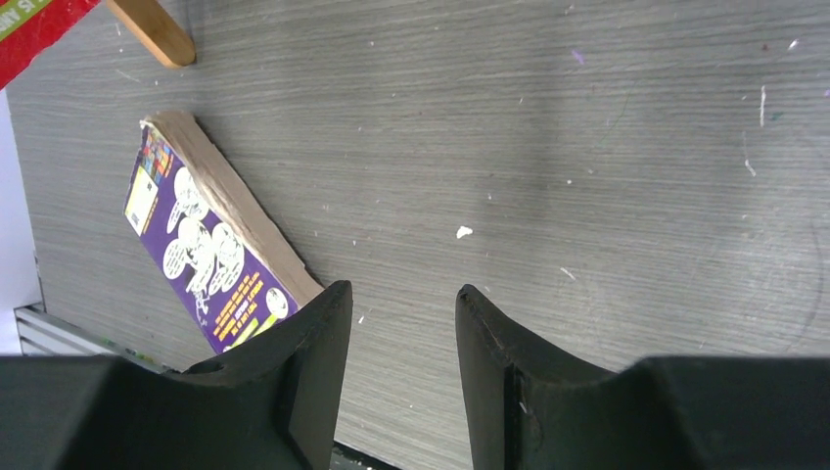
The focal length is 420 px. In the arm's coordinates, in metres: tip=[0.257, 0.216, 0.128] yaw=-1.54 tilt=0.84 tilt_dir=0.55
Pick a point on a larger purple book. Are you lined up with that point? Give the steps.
Larger purple book: pixel (223, 255)
Where the gripper would land if lowered vertically: (499, 241)
Offset right in the picture ~ -0.210 m
Offset up in the picture ~ -0.025 m
Picture right, in the arm's axes = (cos(yaw), sin(yaw)) = (cos(-1.54), sin(-1.54)) = (0.031, -1.000)
Picture up, in the arm's axes = (-sin(yaw), cos(yaw)) = (1.000, 0.031)
Move = offset right * picture right + offset up * picture up = -0.210 * (0.031, -1.000) + (-0.025) * (1.000, 0.031) = (-0.032, 0.209) m
Target = tip + move = (0.257, 0.216) + (-0.032, 0.209) = (0.225, 0.425) m
Length of the move = sqrt((-0.032)**2 + 0.209**2) = 0.211 m
Lined up (within 0.02 m)? 0.211 >= 0.02, so no
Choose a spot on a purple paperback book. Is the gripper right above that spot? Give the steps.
Purple paperback book: pixel (237, 301)
Where the gripper would land if lowered vertically: (499, 241)
Offset right in the picture ~ -0.202 m
Offset up in the picture ~ -0.062 m
Picture right, in the arm's axes = (cos(yaw), sin(yaw)) = (cos(-1.54), sin(-1.54)) = (0.031, -1.000)
Picture up, in the arm's axes = (-sin(yaw), cos(yaw)) = (1.000, 0.031)
Move = offset right * picture right + offset up * picture up = -0.202 * (0.031, -1.000) + (-0.062) * (1.000, 0.031) = (-0.068, 0.200) m
Target = tip + move = (0.257, 0.216) + (-0.068, 0.200) = (0.189, 0.416) m
Length of the move = sqrt((-0.068)**2 + 0.200**2) = 0.211 m
Lined up (within 0.02 m)? 0.211 >= 0.02, so no
